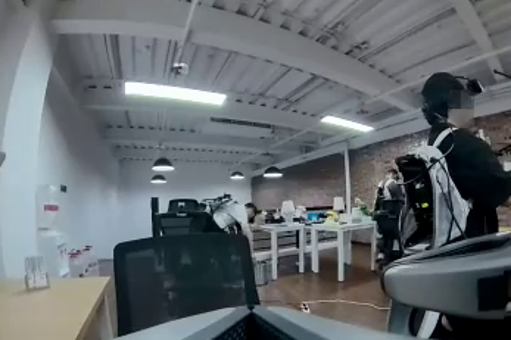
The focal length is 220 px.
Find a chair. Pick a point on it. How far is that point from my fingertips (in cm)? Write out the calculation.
Where the fingertips would meet: pixel (260, 304), depth ~ 11.0 cm
Chair: pixel (184, 281), depth ~ 72.9 cm
Ahead = object depth - fingertip depth = 72.9 - 11.0 = 61.9 cm
Right of the fingertips ~ -21.6 cm
Down from the fingertips ~ 22.2 cm
Total distance = sqrt(ahead**2 + right**2 + down**2) = sqrt(61.9**2 + (-21.6)**2 + 22.2**2) = 69.2 cm
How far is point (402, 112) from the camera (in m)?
3.641
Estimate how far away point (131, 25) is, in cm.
145.4
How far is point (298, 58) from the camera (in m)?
2.136
